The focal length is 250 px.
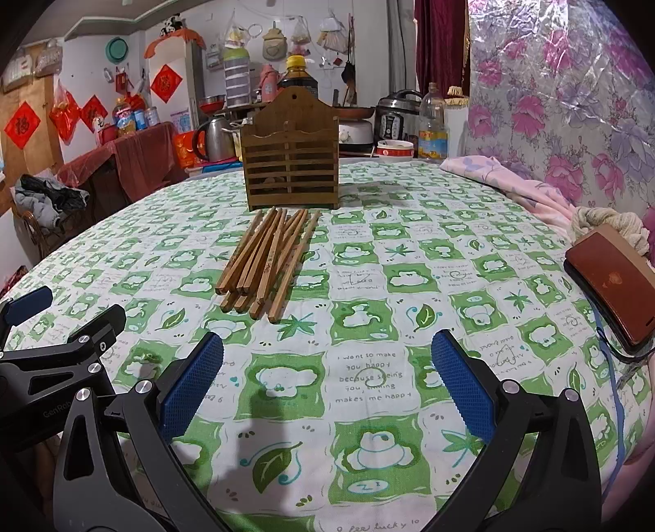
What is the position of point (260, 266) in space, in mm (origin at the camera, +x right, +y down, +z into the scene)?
(-60, 3, 219)

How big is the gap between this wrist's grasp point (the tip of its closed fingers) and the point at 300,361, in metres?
0.03

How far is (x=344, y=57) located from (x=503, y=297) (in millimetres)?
2632

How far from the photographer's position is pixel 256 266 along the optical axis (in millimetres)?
213

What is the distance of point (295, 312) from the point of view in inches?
7.00

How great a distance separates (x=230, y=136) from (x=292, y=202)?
930mm

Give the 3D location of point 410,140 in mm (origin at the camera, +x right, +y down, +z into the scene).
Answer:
(339, -500, 908)

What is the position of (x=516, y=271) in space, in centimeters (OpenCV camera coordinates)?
(19.2, 0.9, 20.6)

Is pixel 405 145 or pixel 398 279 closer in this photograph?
pixel 398 279

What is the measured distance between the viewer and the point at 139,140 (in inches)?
53.00

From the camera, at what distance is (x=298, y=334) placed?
158 millimetres

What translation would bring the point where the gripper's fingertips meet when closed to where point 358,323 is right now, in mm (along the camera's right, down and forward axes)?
(19, 4, 37)

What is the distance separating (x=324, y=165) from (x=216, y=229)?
17.9 cm

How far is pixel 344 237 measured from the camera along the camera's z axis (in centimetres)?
28.0

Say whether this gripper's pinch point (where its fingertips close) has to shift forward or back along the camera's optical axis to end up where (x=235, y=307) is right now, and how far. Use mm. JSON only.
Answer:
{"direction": "forward", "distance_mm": 49}

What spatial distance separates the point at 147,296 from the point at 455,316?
0.864ft

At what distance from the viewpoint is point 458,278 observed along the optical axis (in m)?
0.21

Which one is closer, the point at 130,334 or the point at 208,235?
the point at 130,334

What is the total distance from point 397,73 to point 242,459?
2579 millimetres

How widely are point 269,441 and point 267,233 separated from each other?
0.22 metres

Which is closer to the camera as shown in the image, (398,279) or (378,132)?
(398,279)

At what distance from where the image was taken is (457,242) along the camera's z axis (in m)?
0.26

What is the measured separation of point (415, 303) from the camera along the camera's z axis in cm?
18.1

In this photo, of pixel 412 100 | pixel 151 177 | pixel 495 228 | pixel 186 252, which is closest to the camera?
pixel 186 252

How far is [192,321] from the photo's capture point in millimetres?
166

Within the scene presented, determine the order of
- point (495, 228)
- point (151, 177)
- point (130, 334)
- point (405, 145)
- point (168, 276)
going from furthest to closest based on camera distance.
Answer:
point (151, 177), point (405, 145), point (495, 228), point (168, 276), point (130, 334)

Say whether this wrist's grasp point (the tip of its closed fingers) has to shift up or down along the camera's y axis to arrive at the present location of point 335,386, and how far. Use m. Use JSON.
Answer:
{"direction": "down", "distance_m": 0.029}
